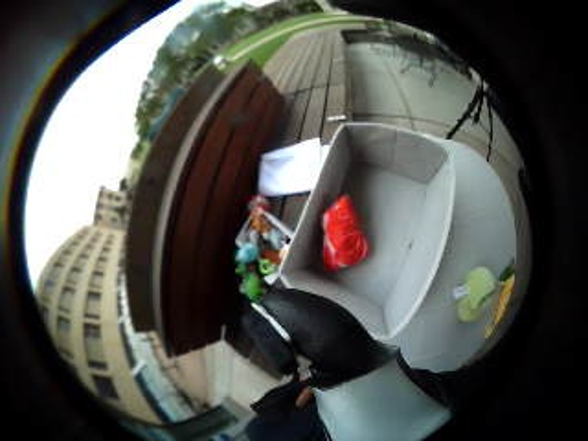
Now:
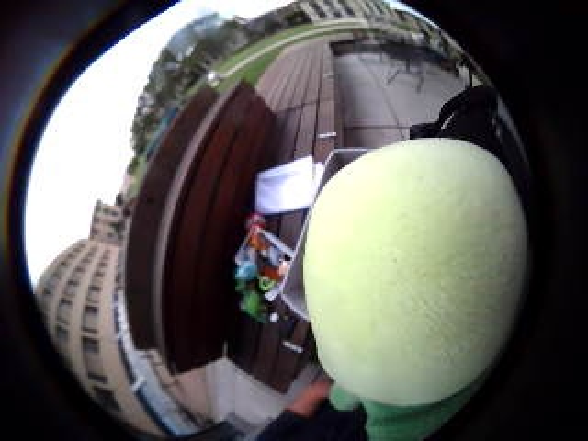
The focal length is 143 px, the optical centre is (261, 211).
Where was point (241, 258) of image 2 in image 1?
[242, 239]
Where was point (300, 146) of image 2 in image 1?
[307, 129]
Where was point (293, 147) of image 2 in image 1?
[299, 130]
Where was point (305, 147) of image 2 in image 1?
[313, 130]
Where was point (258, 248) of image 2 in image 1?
[259, 231]
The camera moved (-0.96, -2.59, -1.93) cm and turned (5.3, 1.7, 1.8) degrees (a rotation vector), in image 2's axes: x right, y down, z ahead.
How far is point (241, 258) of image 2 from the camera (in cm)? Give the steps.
Same point in image 1: (242, 239)
Lens distortion: small
Without the rotation = (242, 239) rotated by (-5.3, -1.7, -1.8) degrees = (238, 254)
Disparity in y = 254 - 258 = -4 px, too small to triangulate
Depth ≈ 87.8 cm
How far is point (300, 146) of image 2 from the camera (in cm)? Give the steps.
Same point in image 1: (307, 129)
Lens distortion: too large to triangulate
Depth ≈ 98.8 cm
